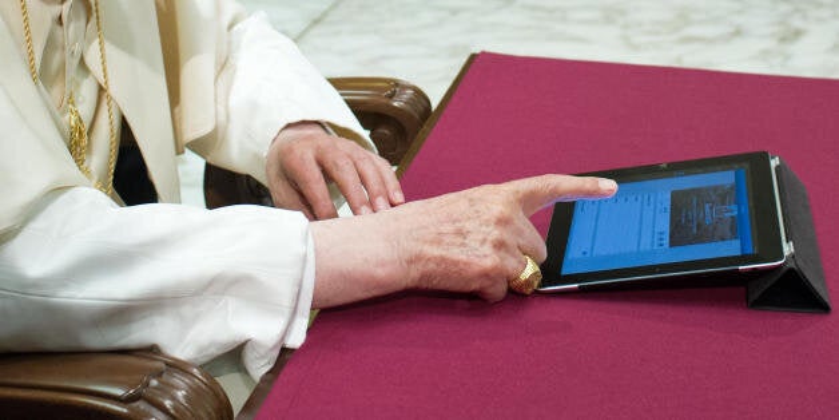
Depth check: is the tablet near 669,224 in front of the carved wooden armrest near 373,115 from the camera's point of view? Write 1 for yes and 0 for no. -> 1
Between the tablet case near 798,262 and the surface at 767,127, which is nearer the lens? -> the tablet case near 798,262
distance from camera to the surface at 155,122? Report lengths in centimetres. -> around 170.1 cm
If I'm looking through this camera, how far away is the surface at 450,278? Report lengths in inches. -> around 54.7 in
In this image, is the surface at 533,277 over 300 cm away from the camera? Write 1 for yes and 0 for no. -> 0
